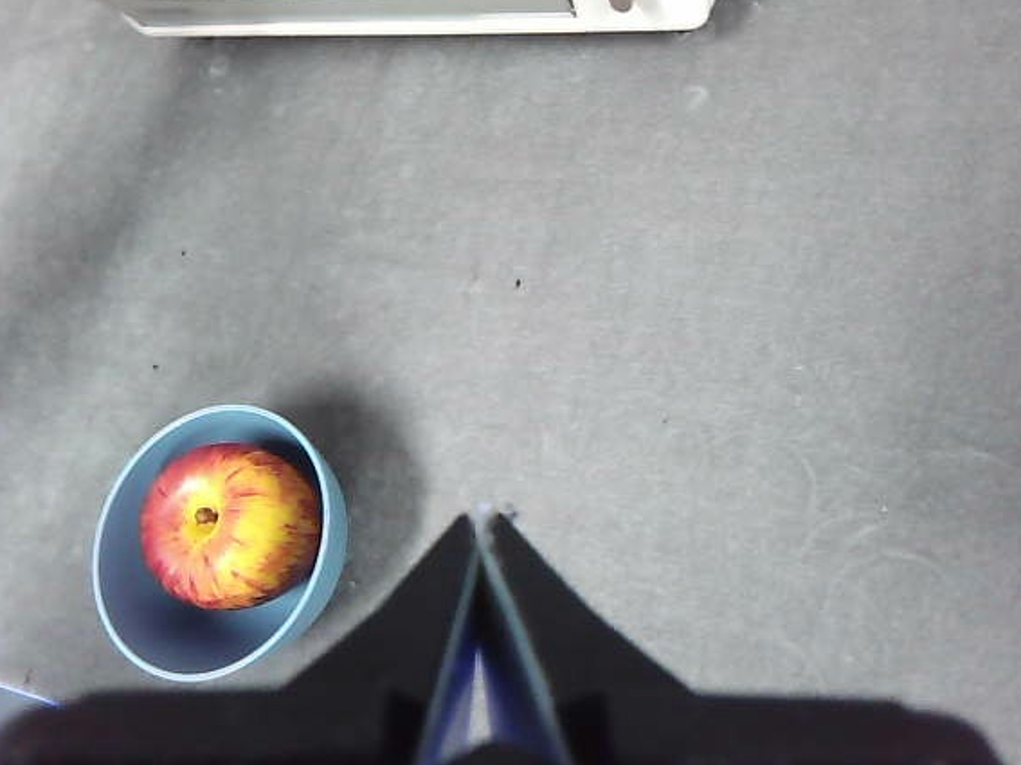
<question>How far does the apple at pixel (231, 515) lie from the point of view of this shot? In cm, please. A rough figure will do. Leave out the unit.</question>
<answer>35</answer>
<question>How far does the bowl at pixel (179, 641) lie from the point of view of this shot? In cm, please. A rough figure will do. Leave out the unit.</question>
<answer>37</answer>
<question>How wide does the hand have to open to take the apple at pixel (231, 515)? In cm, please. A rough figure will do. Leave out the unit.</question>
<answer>8</answer>
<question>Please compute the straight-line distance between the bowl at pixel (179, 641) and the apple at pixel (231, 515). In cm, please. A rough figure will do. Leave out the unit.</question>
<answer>7</answer>
